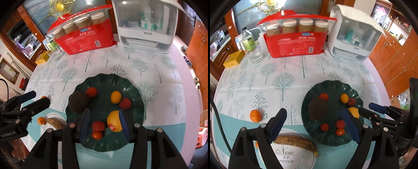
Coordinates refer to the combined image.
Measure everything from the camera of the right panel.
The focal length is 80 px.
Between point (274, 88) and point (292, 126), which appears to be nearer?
point (292, 126)

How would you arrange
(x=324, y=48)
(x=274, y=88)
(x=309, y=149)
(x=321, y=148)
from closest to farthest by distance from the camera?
(x=309, y=149), (x=321, y=148), (x=274, y=88), (x=324, y=48)

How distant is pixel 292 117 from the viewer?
252mm

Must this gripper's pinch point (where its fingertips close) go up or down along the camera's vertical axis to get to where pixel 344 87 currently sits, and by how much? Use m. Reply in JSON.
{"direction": "up", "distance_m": 0.036}

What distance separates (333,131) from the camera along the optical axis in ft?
0.779

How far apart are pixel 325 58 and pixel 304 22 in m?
0.221

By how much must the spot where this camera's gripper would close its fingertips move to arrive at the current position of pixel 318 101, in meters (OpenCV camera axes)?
(0.013, 0.005, 0.097)

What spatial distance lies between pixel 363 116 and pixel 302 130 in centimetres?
18.9

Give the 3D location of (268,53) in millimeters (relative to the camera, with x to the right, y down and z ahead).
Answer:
(-266, -203, 384)

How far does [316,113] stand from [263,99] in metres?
0.209

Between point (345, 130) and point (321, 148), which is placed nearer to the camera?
point (321, 148)

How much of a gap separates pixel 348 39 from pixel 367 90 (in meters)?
0.277

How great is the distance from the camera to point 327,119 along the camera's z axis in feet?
0.837

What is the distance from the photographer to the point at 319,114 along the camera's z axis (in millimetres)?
222

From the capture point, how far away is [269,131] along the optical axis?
2.49 inches

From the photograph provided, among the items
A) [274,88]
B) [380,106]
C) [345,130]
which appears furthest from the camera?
[274,88]

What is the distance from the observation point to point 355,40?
12.24 inches

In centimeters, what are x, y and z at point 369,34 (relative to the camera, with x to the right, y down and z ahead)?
(28.7, -27.5, 26.3)

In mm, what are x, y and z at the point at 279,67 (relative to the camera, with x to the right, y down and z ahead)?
(-160, -99, 344)

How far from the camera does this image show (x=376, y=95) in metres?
0.338

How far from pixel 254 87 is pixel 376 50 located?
230.0cm

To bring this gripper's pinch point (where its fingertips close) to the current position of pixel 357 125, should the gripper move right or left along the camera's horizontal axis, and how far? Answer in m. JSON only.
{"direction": "right", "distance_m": 0.048}

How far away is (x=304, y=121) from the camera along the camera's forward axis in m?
0.225

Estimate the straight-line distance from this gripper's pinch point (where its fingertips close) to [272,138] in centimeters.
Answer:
8.1

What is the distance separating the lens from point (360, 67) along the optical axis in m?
0.418

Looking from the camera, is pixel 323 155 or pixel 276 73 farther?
pixel 276 73

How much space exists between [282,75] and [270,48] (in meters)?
0.149
